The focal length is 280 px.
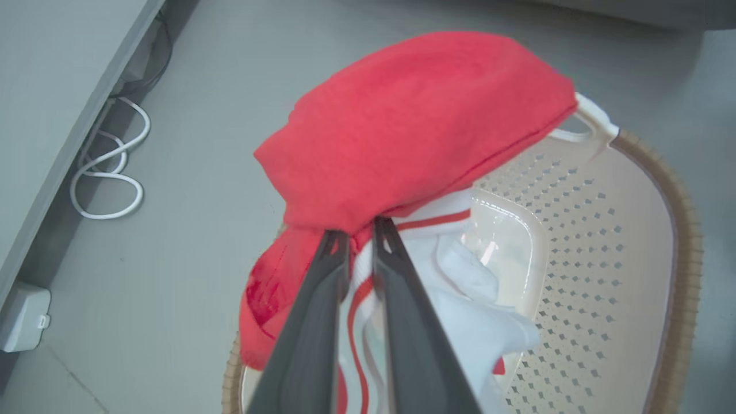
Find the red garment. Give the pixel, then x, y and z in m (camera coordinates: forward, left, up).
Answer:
[414, 126], at (0.084, -0.014, 0.022)

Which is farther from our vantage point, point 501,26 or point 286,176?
point 501,26

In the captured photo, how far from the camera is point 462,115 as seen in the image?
82 millimetres

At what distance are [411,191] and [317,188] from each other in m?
0.032

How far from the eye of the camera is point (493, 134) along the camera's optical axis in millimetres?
84

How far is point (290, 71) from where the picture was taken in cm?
42.0

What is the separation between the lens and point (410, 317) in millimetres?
63

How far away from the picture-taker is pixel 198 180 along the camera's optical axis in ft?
1.327

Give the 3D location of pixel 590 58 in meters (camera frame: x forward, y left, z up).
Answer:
(0.330, -0.270, 0.169)

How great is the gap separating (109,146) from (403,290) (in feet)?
1.931

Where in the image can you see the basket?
(685, 229)

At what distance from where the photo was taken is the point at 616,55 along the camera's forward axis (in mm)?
324

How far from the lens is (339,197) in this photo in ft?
0.294

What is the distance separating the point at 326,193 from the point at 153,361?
0.431m

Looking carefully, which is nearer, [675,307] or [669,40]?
[675,307]

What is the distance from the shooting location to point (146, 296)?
0.377 m

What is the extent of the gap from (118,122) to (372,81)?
1.856 ft

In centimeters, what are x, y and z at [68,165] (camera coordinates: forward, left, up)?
(38.4, 43.3, 4.7)

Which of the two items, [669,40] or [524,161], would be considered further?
[669,40]
